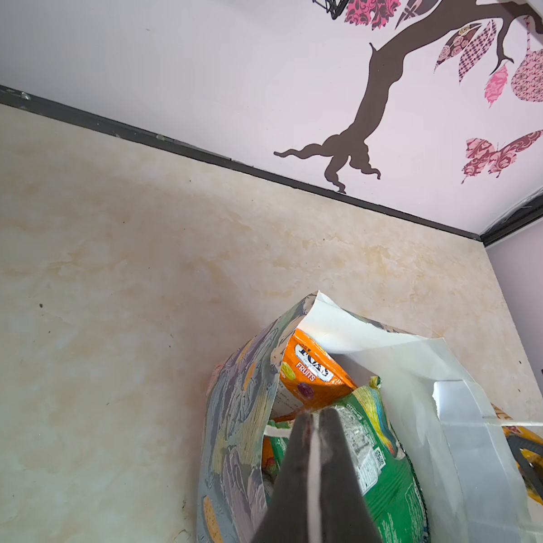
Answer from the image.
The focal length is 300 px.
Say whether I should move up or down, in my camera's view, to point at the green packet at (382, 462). down
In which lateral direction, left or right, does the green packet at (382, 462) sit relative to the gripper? right
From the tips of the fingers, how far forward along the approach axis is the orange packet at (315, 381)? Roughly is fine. 12 centimetres
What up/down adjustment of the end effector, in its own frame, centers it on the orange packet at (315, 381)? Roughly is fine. down 11 centimetres
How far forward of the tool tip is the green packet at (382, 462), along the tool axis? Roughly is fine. 8 centimetres
